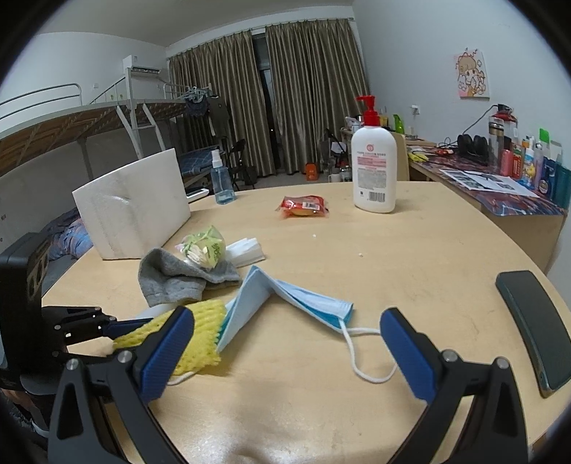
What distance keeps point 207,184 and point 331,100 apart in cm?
233.0

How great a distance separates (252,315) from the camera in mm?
201

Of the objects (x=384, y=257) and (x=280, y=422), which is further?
(x=384, y=257)

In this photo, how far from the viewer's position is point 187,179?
263.1 centimetres

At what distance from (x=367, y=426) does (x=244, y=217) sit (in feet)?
1.247

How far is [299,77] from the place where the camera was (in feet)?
9.484

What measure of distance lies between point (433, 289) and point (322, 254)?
0.467 feet

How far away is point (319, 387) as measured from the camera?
12.9 cm

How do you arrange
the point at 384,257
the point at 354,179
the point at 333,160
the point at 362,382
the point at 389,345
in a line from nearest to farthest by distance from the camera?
1. the point at 389,345
2. the point at 362,382
3. the point at 384,257
4. the point at 354,179
5. the point at 333,160

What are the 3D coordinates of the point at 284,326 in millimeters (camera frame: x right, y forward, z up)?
(-1, 185, -84)

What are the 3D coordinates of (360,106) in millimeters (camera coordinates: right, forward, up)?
(1164, 2973, 1996)

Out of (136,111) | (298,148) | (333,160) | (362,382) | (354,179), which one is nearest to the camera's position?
(362,382)

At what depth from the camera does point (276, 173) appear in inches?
150.14

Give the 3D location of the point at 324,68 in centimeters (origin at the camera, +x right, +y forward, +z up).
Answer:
(60.3, 277.7, 258.5)

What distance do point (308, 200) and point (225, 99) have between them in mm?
3679

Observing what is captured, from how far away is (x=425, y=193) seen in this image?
0.421m

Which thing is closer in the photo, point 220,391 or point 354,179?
point 220,391

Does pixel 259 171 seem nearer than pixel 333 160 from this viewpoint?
No

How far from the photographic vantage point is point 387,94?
2143 mm

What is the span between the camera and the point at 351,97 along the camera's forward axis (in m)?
2.948

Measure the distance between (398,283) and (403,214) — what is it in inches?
7.02

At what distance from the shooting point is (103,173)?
198.9 cm

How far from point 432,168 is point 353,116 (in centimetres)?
303.0
